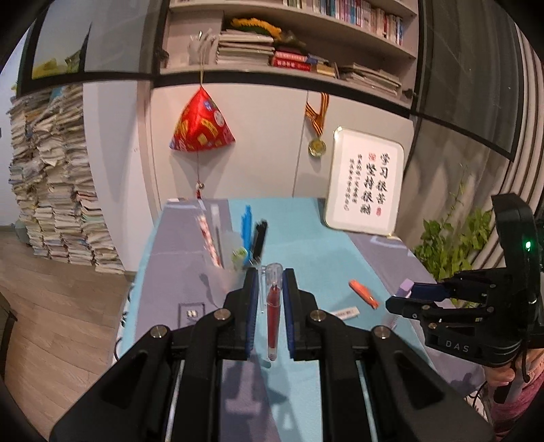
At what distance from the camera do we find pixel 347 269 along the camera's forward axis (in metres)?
0.370

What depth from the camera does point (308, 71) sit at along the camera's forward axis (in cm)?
56.5

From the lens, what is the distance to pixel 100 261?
0.809 m

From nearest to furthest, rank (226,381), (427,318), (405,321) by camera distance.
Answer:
1. (427,318)
2. (226,381)
3. (405,321)

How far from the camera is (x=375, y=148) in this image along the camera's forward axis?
1.439ft

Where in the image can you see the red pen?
(272, 316)

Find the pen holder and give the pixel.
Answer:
(227, 269)

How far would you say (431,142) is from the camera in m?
0.697

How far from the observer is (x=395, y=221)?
18.17 inches

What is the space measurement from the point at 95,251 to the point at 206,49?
3.443 feet

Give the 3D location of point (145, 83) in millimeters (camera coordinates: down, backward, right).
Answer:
(-433, -452, -400)

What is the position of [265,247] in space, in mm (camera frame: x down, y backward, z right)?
(48, -400, -16)

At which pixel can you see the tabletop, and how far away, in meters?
[306,245], 0.418 meters

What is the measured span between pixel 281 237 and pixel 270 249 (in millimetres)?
44

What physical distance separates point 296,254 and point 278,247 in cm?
3.8

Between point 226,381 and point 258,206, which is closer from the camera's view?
point 226,381

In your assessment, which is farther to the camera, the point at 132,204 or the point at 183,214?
the point at 132,204

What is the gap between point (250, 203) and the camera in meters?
0.530

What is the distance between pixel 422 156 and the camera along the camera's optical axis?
30.20 inches

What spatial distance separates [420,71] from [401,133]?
0.329 meters
